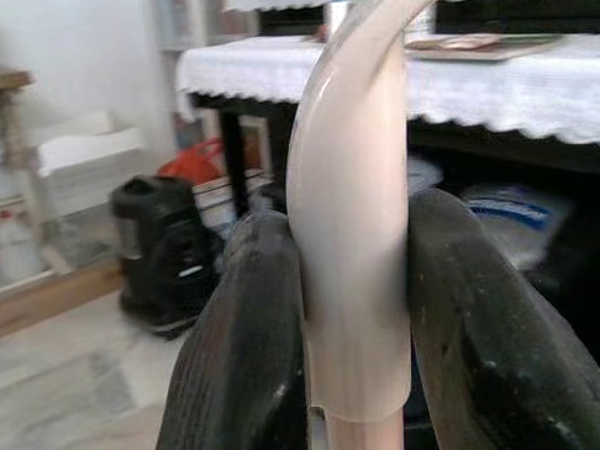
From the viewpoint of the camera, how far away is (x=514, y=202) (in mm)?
832

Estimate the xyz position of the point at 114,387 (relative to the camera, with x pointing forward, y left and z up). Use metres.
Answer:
(1.185, 0.444, -0.391)

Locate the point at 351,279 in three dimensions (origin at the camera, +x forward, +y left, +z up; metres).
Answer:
(0.085, -0.009, -0.009)

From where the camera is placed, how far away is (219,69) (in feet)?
3.993

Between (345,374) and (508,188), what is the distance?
2.791 ft

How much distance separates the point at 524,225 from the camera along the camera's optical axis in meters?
0.792

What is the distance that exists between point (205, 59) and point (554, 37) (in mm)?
784

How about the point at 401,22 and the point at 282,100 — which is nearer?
the point at 401,22

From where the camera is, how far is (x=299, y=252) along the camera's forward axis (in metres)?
0.085

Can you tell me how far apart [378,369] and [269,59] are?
107.1 cm

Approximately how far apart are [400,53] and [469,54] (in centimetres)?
78.9

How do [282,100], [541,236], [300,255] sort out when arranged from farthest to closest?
[282,100] → [541,236] → [300,255]

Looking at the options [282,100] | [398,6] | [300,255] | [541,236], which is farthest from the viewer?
[282,100]

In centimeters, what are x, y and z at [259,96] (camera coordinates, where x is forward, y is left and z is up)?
(113.6, 8.9, 29.2)

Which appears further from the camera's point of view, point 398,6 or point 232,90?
point 232,90

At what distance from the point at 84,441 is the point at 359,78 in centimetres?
117.9

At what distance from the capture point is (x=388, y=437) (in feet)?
0.358

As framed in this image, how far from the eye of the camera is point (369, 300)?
87 mm

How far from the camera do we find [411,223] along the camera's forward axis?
86mm

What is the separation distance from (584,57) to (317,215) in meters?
0.784

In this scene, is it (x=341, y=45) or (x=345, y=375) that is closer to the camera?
(x=341, y=45)

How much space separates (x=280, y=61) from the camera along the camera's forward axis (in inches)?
41.98

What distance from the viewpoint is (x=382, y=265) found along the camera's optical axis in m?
0.085
